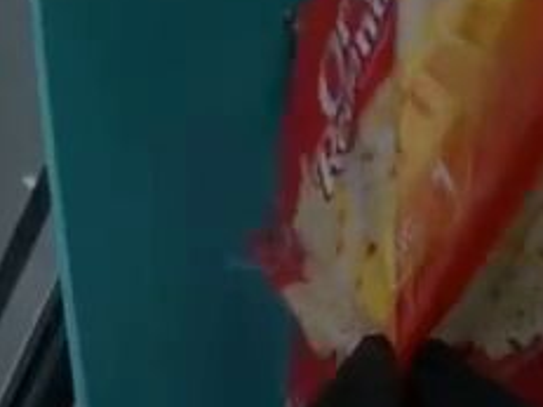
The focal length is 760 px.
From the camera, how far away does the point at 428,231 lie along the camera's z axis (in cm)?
10.0

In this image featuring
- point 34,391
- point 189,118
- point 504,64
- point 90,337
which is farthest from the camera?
point 34,391

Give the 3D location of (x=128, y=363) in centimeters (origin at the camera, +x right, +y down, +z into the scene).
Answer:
(-3.0, 3.5, 16.6)

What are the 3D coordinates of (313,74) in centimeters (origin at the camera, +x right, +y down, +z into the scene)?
(0.8, -2.3, 13.7)

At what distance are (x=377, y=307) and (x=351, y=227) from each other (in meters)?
0.02

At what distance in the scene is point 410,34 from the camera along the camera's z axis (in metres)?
0.11

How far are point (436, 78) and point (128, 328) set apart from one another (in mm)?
97

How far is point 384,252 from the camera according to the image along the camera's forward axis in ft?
0.36

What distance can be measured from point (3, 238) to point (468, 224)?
5.293 feet

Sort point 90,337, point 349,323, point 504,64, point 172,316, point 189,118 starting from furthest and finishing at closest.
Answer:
point 189,118
point 172,316
point 90,337
point 349,323
point 504,64

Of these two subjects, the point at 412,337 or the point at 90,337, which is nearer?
the point at 412,337

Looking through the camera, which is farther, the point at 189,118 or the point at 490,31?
the point at 189,118

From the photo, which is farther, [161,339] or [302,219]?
[161,339]

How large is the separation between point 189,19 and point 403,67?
5.45 inches

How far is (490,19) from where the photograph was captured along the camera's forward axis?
99mm

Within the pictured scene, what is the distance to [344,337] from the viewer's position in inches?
4.84

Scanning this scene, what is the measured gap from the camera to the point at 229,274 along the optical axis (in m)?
0.21

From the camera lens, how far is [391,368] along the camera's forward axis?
92mm

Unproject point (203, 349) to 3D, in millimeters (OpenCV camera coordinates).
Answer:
(-17, 37, 194)

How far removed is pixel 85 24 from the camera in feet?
0.63

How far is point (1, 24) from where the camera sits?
5.747 ft

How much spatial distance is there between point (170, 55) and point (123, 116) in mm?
36
